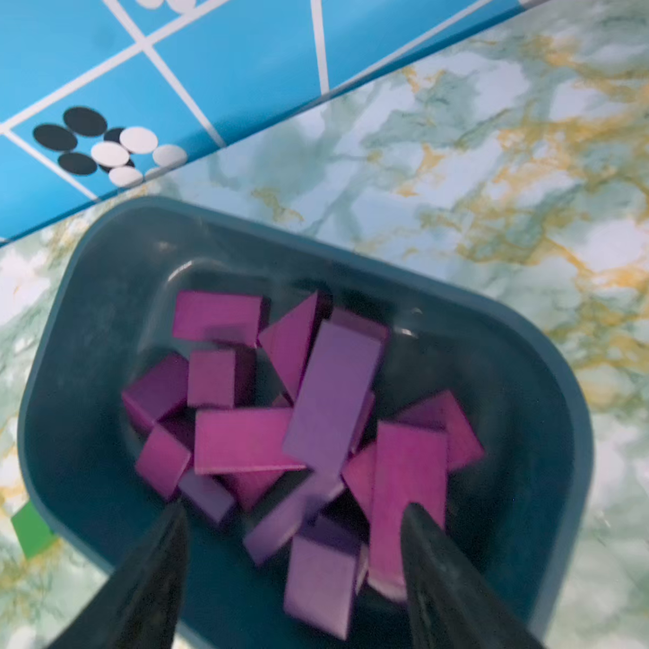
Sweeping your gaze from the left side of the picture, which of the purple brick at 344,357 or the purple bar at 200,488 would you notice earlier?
the purple bar
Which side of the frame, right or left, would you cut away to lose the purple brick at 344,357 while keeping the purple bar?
right
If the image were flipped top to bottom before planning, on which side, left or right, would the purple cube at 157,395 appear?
left
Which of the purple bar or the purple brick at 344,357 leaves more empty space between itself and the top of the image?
the purple bar
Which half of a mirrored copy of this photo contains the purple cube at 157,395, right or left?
right
